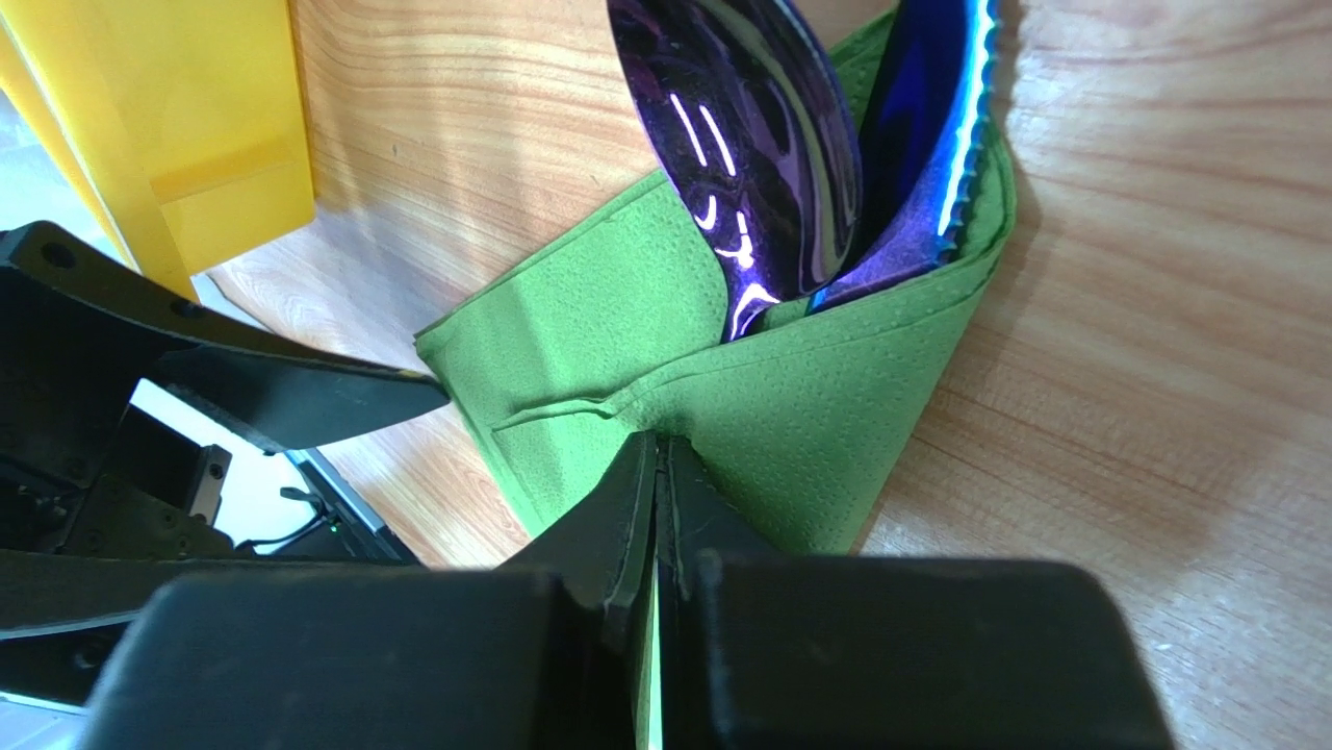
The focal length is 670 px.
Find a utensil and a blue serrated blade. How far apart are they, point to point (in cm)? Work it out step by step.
Utensil: at (728, 69), depth ≈ 8.1 cm
Blue serrated blade: at (927, 116), depth ≈ 7.5 cm
Gap across the image ≈ 2.3 cm
Depth gap = 8.1 - 7.5 = 0.6 cm
Distance = sqrt(gap across the image^2 + depth gap^2) = sqrt(2.3^2 + 0.6^2) = 2.4 cm
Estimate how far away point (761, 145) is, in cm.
8.4
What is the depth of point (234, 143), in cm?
20.7
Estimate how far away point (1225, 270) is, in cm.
6.5
